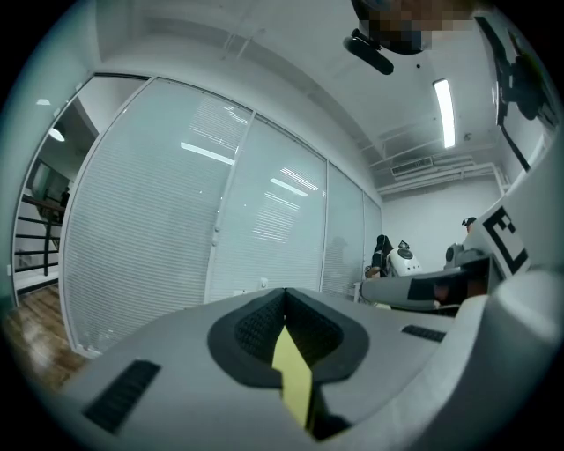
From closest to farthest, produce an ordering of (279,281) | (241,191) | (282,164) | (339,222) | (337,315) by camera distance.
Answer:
1. (337,315)
2. (241,191)
3. (279,281)
4. (282,164)
5. (339,222)

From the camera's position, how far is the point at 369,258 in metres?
2.069

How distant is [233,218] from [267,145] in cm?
72.8

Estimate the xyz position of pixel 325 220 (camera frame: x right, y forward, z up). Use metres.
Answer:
(0.456, 1.409, 0.041)

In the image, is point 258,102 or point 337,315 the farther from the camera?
point 258,102

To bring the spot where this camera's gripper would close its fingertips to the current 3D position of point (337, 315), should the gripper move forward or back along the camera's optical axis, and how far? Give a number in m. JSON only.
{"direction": "back", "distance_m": 0.052}

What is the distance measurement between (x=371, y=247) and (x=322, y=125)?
2202 mm

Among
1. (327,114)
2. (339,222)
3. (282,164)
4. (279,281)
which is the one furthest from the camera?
(327,114)

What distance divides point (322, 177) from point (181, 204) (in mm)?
1397

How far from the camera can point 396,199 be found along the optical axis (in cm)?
260.3

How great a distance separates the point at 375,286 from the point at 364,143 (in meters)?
3.191

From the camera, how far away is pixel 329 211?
4.806 ft

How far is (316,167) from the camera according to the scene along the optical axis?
4.733 ft

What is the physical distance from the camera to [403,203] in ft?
8.041

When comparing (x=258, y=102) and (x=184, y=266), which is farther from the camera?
(x=258, y=102)

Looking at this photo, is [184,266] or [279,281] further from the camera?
[279,281]

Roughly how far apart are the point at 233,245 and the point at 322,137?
1757mm

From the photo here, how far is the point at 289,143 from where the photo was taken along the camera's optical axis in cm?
124.1

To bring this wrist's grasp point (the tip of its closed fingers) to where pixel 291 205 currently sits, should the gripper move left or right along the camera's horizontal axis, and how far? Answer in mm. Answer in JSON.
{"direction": "right", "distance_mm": 58}

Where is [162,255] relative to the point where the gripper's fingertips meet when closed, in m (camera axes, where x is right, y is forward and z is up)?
(-0.693, 0.479, -0.120)

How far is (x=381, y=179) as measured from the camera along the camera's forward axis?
271.6 cm

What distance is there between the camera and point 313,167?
1404mm

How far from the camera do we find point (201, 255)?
0.722m

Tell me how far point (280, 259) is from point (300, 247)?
0.228 m

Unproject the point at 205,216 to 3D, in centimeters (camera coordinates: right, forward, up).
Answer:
(-48.7, 76.1, 5.1)

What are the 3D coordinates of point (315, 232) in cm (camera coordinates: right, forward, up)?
(32.3, 130.9, -7.7)

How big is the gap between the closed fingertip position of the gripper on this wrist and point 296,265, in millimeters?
1072
